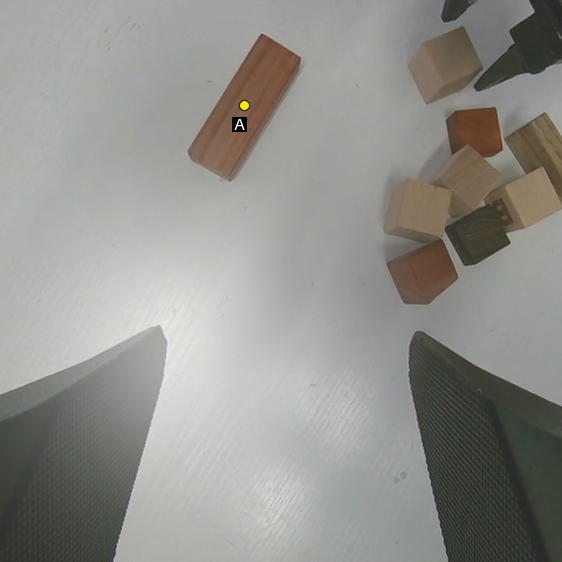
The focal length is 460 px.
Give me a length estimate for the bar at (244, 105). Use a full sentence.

The span of the bar at (244, 105) along its longest direction is 91 mm.

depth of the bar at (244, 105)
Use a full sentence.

The camera sees the bar at (244, 105) at a depth of 280 mm.

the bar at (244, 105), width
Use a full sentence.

For the bar at (244, 105), the width is 31 mm.

